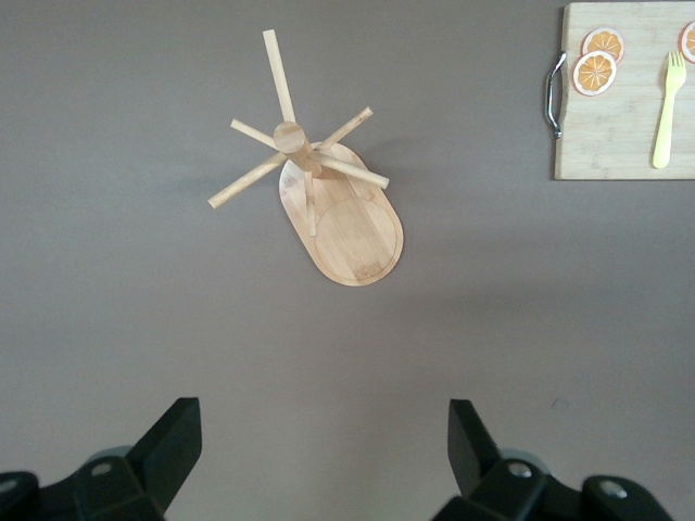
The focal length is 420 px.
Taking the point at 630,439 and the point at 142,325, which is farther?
the point at 630,439

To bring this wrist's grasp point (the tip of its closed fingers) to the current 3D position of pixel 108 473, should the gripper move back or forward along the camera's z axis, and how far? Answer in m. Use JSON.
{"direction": "back", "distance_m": 0.059}

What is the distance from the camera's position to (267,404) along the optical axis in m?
0.658

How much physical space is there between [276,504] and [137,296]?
0.400 meters

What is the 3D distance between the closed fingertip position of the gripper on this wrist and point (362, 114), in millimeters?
358

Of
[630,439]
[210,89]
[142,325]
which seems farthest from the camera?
[630,439]

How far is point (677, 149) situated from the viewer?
60.4cm

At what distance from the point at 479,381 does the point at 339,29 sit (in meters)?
0.563

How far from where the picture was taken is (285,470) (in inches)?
26.58

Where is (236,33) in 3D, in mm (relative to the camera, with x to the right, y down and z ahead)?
(-159, -323, 581)

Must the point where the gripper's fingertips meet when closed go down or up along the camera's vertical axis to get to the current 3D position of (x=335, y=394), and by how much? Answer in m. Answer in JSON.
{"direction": "down", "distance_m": 0.140}

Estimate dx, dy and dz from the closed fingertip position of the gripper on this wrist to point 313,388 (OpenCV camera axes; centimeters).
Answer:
(-4.8, 13.0, 49.2)

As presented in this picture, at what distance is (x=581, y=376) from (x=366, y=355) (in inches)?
13.59

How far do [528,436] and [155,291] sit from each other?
0.629 m

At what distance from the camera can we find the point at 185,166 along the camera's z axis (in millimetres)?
604

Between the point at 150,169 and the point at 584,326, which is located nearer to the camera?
the point at 150,169

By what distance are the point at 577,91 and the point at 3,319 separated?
90.1 centimetres

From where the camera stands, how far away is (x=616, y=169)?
1.987 ft

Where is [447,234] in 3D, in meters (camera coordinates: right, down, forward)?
(0.145, -0.045, 0.628)

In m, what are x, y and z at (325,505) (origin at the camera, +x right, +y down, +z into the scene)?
(-0.042, 0.394, 0.686)

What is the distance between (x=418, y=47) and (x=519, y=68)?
14.8 cm

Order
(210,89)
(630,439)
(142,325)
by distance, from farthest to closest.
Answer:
(630,439)
(142,325)
(210,89)

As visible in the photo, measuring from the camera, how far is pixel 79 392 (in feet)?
2.120

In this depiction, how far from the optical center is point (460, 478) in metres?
0.133

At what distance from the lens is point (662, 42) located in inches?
22.93

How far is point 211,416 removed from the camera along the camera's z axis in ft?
2.160

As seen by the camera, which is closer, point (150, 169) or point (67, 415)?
point (150, 169)
